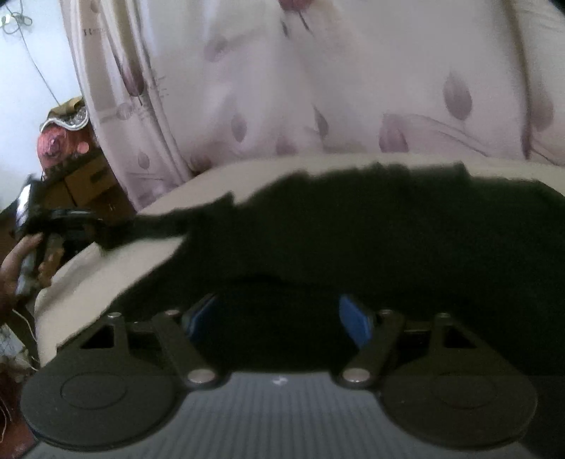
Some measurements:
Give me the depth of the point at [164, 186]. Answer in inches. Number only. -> 39.0
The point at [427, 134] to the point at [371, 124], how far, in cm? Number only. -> 11.4
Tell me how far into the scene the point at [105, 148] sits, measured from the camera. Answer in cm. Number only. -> 88.1
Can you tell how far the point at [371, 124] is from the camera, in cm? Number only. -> 46.7
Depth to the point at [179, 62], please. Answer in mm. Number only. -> 568
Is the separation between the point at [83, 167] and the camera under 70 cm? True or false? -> false
